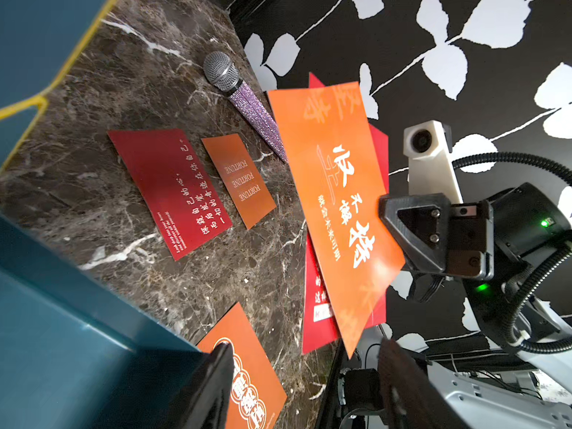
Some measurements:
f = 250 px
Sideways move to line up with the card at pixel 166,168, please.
6.4 in left
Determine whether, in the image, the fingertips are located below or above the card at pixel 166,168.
below
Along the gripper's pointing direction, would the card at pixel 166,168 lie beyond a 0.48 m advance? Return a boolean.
false
